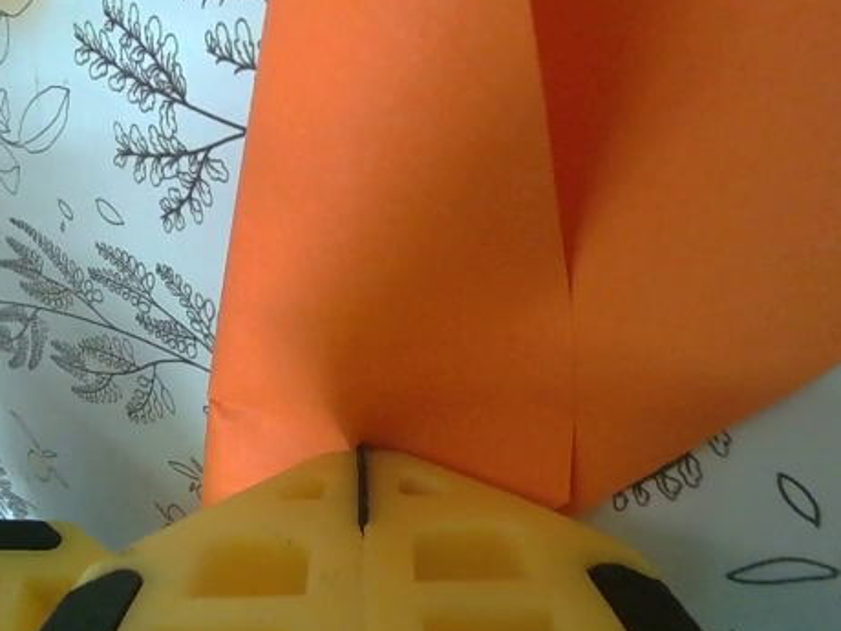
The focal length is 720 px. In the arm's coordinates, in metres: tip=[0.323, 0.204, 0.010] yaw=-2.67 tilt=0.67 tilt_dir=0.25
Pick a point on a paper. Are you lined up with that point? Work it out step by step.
Paper: pixel (459, 143)
Going straight down, the gripper lands at: (363, 485)
Error right in the image ≈ 0.016 m
Error up in the image ≈ 0.048 m
Image right, in the arm's axes = (cos(yaw), sin(yaw)) = (cos(-2.67), sin(-2.67)) = (-0.891, -0.454)
Image up, in the arm's axes = (-sin(yaw), cos(yaw)) = (0.454, -0.891)
Move = error right × image right + error up × image up = 0.016 × (-0.891, -0.454) + 0.048 × (0.454, -0.891) = (0.008, -0.050) m
Target = tip + move = (0.323, 0.204) + (0.008, -0.050) = (0.331, 0.154) m
Length of the move = √(0.008² + (-0.050)²) = 0.051 m
Lined up (within 0.02 m)? 0.051 ≥ 0.02, so no
